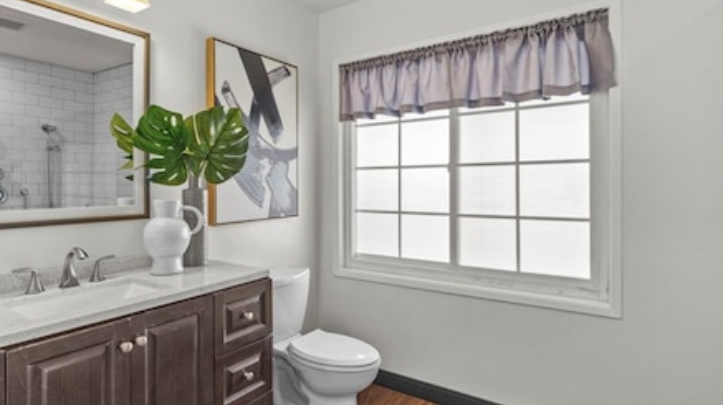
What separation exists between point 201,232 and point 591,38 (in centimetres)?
198

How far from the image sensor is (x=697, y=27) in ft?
6.52

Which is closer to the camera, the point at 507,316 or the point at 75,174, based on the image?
the point at 75,174

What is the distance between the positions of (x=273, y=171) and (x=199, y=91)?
24.9 inches

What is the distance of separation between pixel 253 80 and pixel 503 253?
165 centimetres

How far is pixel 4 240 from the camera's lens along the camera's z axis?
160 centimetres

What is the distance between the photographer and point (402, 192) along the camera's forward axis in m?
2.88

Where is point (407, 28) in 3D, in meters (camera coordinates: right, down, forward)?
(0.27, -1.02, 2.72)

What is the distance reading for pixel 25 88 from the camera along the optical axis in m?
1.65

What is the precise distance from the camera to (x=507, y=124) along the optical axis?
2.50 meters

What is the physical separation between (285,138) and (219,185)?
0.59m

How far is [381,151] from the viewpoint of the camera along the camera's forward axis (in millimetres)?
2934

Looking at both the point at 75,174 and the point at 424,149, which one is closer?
the point at 75,174

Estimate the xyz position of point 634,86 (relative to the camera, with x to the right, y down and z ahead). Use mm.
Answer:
(1215, -521, 2128)

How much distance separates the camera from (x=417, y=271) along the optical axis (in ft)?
9.17

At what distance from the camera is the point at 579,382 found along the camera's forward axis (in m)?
2.28

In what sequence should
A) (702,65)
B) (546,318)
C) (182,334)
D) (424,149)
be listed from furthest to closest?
(424,149), (546,318), (702,65), (182,334)

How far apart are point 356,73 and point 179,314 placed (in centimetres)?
186

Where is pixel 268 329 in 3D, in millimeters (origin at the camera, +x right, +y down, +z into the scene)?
(-394, 532, 1981)

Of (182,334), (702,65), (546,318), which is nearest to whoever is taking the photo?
(182,334)

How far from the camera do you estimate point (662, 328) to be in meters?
2.10

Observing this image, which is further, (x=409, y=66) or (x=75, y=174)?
(x=409, y=66)

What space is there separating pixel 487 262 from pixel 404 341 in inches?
26.7
